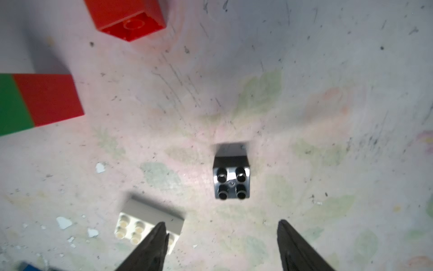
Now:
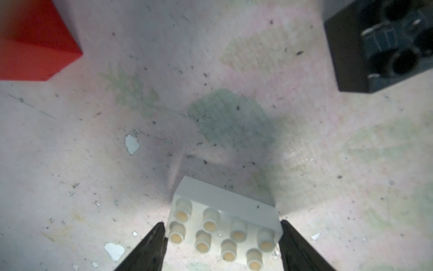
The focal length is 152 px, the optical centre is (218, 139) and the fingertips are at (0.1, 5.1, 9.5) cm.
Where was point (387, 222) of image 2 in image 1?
[229, 248]
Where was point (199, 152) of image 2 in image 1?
[141, 186]
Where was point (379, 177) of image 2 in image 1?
[229, 226]
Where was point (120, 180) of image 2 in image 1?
[84, 183]
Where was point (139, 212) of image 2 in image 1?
[92, 205]
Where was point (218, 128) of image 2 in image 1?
[155, 179]
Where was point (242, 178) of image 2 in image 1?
[162, 206]
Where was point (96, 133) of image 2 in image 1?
[77, 154]
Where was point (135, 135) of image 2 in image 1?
[104, 164]
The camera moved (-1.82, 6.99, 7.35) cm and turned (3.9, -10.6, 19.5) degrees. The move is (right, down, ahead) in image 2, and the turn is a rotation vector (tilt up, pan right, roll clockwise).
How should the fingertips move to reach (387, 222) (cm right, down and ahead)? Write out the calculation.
Match in image 1: (229, 248)
Lens distortion: small, but non-square pixels can throw off triangulation
Depth by eye ≈ 9.5 cm
Right of the camera ≈ 10.6 cm
Down from the camera ≈ 4.8 cm
Offset = (right, down, depth) − fingertips = (10.6, 4.8, 9.5) − (0.1, 5.1, 9.5) = (10.5, -0.3, 0.0) cm
Is that point where the fingertips would close? no
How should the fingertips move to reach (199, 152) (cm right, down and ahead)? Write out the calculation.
Match in image 1: (141, 186)
Lens distortion: small, but non-square pixels can throw off triangulation
Depth by eye ≈ 9.5 cm
Right of the camera = (x − centre x) × depth / focal length = (199 − 218) × 9.5 / 152 = -1.2 cm
Down from the camera = (y − centre y) × depth / focal length = (152 − 139) × 9.5 / 152 = 0.8 cm
Offset = (right, down, depth) − fingertips = (-1.2, 0.8, 9.5) − (0.1, 5.1, 9.5) = (-1.3, -4.3, 0.0) cm
Is that point where the fingertips would close? no
